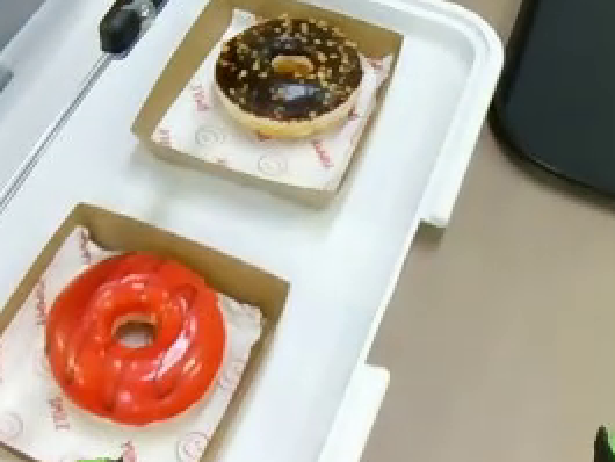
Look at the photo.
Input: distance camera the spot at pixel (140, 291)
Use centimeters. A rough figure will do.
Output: 42 centimetres.
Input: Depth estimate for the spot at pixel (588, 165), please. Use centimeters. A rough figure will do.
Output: 54 centimetres.
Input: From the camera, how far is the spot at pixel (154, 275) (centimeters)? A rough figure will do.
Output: 42 centimetres.
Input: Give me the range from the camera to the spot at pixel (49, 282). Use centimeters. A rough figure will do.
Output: 44 centimetres.
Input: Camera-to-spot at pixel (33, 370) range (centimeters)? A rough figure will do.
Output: 42 centimetres.
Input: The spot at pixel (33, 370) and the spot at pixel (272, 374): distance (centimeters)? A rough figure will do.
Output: 13 centimetres.
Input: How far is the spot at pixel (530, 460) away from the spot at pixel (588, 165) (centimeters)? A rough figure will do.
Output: 21 centimetres.
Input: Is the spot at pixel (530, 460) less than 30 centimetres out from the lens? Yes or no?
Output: No.
